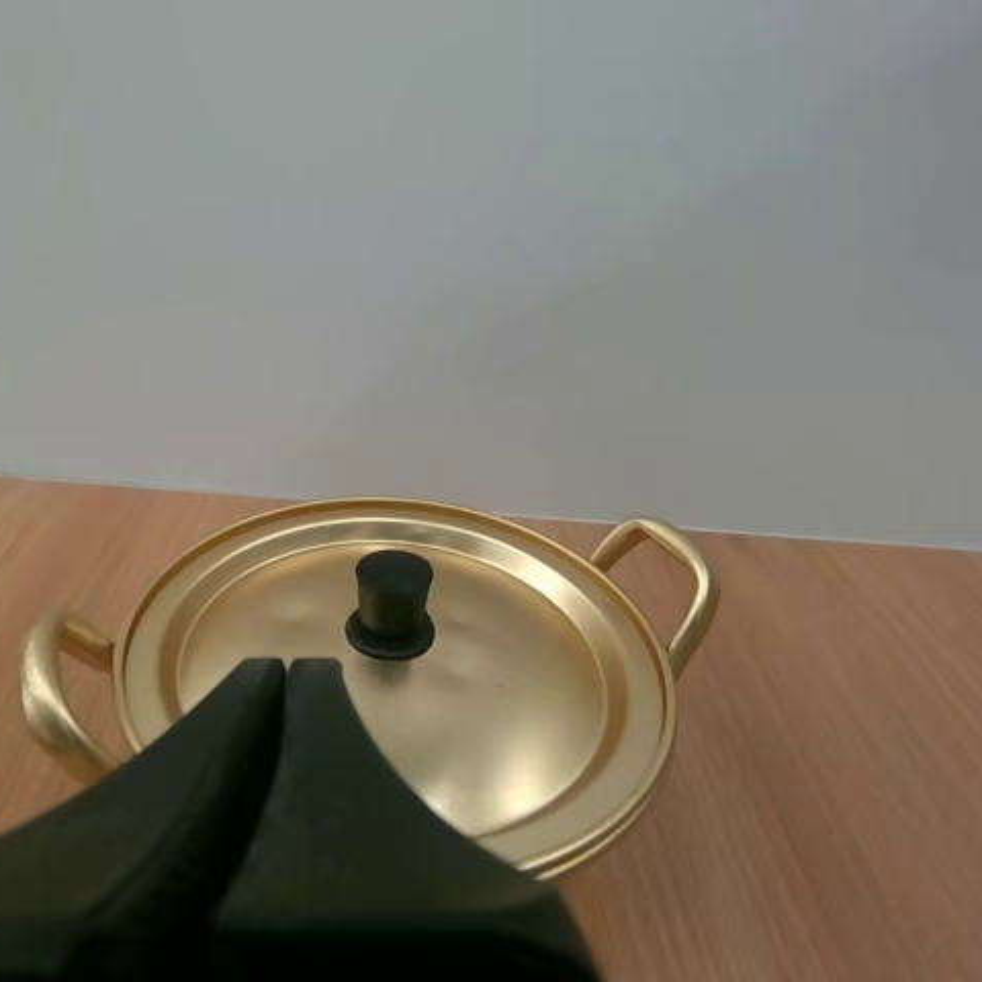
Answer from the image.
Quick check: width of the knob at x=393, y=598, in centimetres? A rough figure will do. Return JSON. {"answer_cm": 2}
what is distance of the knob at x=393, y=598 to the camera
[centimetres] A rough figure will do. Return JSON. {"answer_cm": 21}
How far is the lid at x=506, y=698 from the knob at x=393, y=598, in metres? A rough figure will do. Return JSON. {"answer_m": 0.04}
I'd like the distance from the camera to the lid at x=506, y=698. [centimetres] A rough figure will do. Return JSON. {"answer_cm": 21}
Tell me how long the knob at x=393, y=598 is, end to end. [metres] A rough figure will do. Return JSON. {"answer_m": 0.03}
